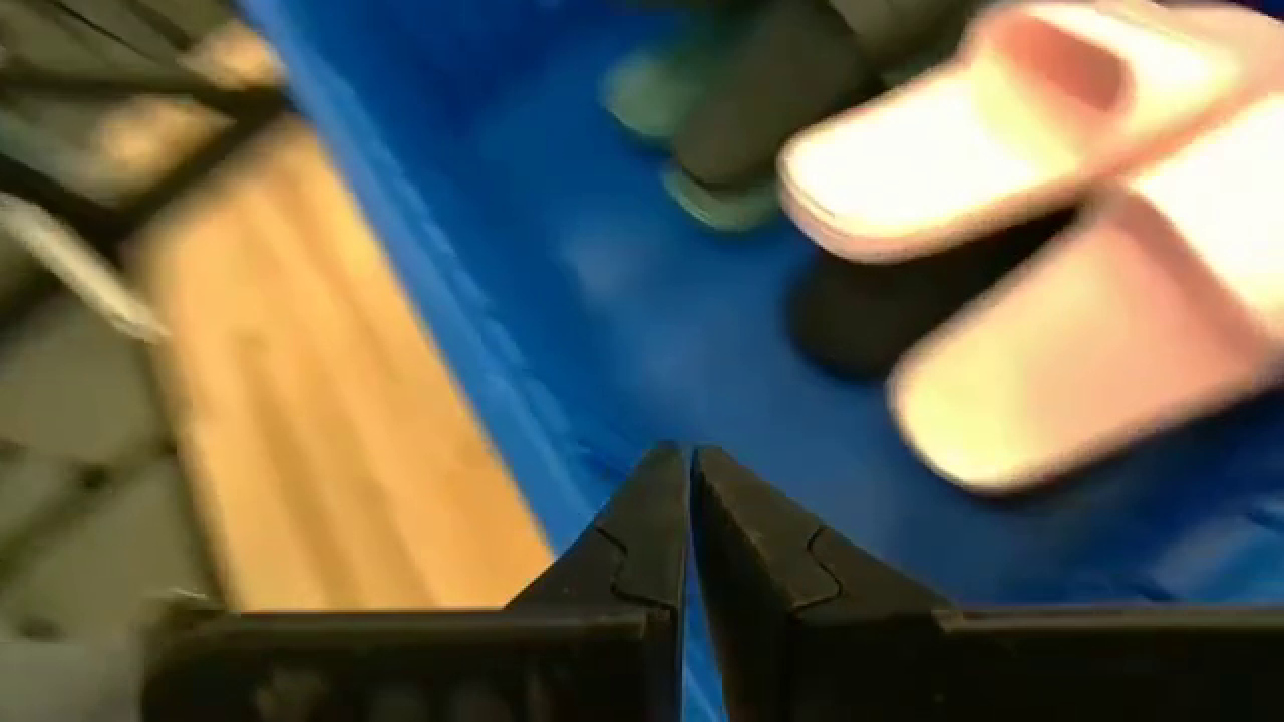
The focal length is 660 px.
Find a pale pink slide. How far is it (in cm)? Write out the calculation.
Location: (1120, 339)
Edge pixels: (1073, 229), (1187, 419)
Apparent size = sqrt((1187 - 1073)**2 + (419 - 229)**2) = 222 px
Physical size ~ 9.5 cm
Distance from the camera = focal length * physical size / apparent size = 660 * 9.5 / 222 = 28.2 cm
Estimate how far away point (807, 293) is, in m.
0.39
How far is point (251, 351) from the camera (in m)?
0.55
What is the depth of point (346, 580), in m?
0.45
